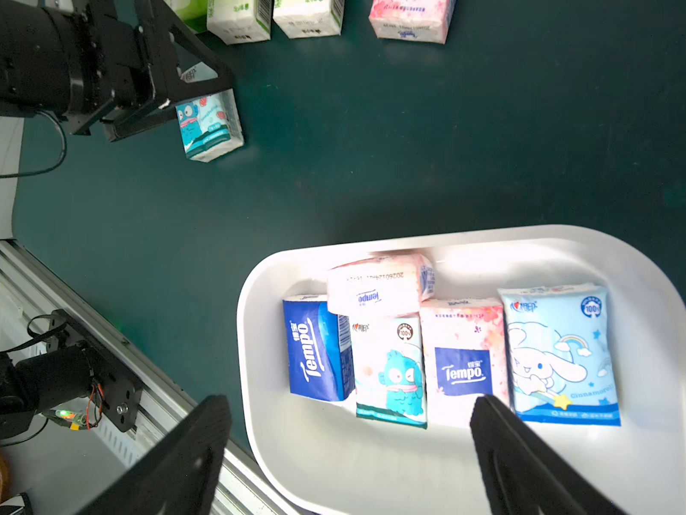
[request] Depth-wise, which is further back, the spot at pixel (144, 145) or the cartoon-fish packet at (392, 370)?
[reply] the spot at pixel (144, 145)
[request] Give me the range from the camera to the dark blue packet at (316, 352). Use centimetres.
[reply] roughly 22 cm
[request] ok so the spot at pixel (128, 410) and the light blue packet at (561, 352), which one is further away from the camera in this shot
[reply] the spot at pixel (128, 410)
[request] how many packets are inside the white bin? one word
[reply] Five
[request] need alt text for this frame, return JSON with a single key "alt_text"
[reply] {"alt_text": "Wrist-camera view of a white bin holding tissue packets on a dark green surface, with a second black gripper by another packet at upper left"}
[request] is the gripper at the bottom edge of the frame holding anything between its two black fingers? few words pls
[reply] No, nothing between them.
